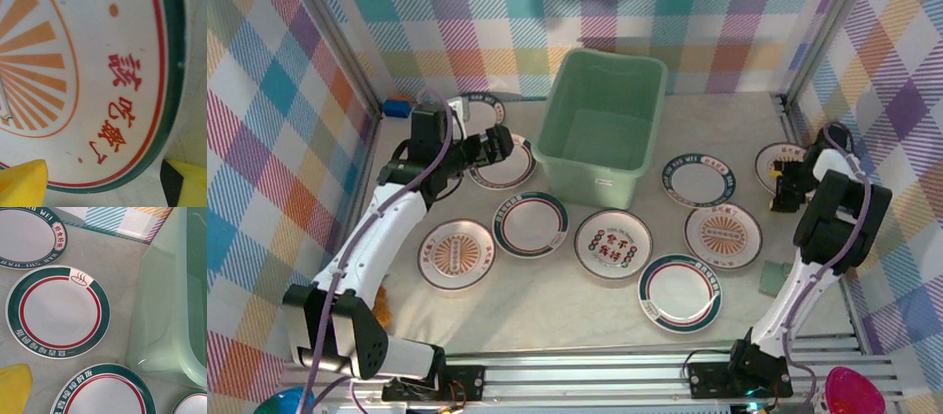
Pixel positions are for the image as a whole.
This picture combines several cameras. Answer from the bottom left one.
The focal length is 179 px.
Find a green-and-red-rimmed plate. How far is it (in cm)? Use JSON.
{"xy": [58, 312], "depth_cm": 33.2}
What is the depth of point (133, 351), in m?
0.32
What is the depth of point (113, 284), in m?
0.41
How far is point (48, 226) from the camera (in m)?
0.39
